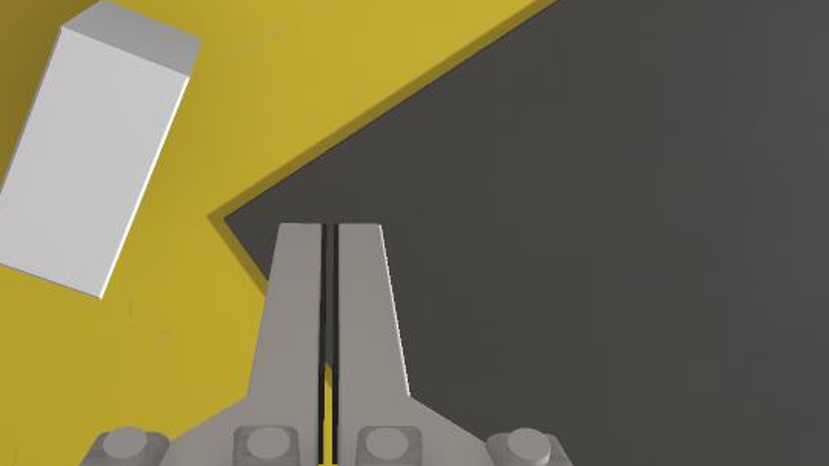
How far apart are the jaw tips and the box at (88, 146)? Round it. ~11 cm
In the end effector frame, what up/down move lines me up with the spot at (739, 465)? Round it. 19 cm down
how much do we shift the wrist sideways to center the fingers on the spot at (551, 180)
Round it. 7 cm to the right
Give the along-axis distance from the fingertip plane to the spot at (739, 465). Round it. ~14 cm
